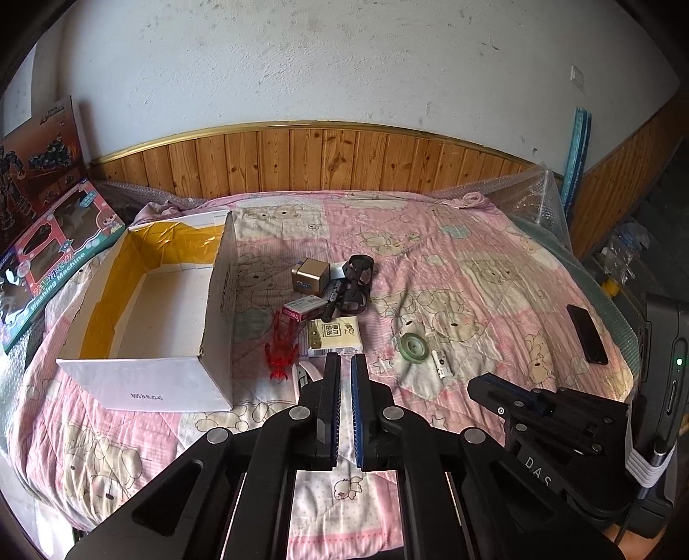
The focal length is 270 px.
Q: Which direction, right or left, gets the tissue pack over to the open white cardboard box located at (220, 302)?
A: left
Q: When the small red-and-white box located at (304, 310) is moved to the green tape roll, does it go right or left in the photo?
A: right
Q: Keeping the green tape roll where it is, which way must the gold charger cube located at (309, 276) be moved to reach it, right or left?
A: right
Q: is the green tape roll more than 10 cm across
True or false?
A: false
